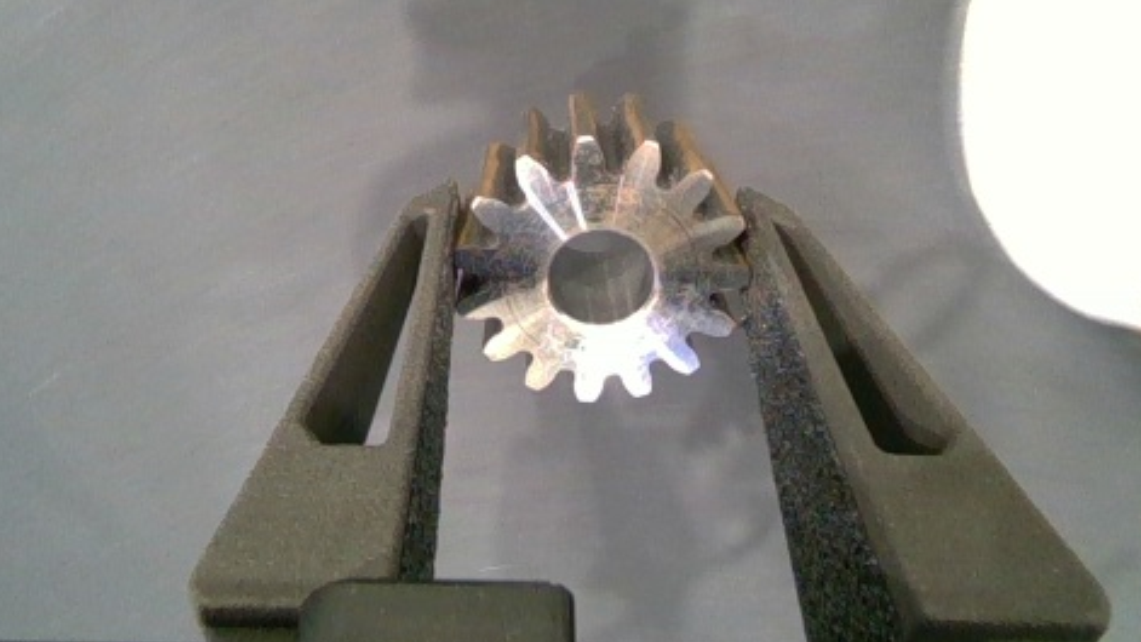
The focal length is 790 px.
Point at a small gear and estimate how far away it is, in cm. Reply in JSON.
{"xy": [601, 265], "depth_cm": 11.8}
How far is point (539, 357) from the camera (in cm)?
11.6
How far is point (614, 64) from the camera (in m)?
0.181
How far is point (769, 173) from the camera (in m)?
0.188
